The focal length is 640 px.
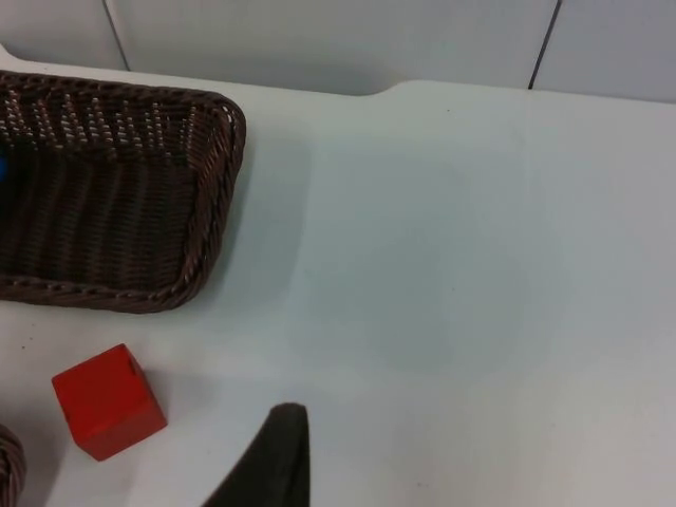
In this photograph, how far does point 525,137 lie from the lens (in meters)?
0.577

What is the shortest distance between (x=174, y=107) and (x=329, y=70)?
0.175 m

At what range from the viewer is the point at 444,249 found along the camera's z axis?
1.698 feet

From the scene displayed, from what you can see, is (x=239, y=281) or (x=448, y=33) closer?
(x=239, y=281)

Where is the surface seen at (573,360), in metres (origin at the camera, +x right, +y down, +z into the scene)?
(0.171, 0.065, 0.469)

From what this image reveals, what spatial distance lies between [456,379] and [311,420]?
0.354 ft

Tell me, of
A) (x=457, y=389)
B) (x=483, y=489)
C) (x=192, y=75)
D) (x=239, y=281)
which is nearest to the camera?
(x=483, y=489)

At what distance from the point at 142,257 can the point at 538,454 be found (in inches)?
12.56

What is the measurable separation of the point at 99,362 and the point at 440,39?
391mm

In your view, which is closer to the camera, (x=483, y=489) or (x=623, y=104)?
(x=483, y=489)

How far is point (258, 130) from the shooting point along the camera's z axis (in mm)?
583

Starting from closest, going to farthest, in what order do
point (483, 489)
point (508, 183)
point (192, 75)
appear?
point (483, 489) → point (508, 183) → point (192, 75)

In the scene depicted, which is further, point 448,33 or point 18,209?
point 448,33

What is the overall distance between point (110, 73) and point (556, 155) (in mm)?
419

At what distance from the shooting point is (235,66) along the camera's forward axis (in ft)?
2.074

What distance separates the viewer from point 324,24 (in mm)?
575

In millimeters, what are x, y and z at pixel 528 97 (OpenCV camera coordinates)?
(178, -162, 602)

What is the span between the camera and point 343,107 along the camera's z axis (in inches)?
23.52

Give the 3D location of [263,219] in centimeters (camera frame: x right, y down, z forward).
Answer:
(-6.1, -4.4, 53.3)

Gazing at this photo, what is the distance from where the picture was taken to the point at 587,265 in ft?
1.671

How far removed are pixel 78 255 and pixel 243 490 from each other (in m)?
0.454

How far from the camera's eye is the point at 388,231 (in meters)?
0.527

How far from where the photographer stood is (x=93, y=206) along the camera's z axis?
520 millimetres
